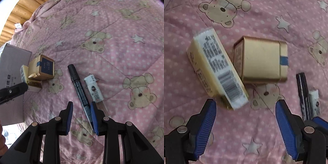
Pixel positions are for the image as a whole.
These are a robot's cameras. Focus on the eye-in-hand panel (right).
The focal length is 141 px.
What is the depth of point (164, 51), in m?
0.150
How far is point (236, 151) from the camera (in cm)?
16.8
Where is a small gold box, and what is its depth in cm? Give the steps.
Location: (260, 62)
Opposite edges: (257, 84), (262, 38)
Apparent size = √((262 − 257)² + (84 − 38)²) = 46 px
Actual size ≈ 4.7 cm
Depth = focal length × actual size / apparent size = 141 × 4.7 / 46 = 14.4 cm
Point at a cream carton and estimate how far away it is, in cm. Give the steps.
Location: (220, 69)
Opposite edges: (196, 35), (235, 109)
Apparent size = √((235 − 196)² + (109 − 35)²) = 84 px
Actual size ≈ 7.3 cm
Depth = focal length × actual size / apparent size = 141 × 7.3 / 84 = 12.3 cm
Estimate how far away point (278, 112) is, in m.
0.114
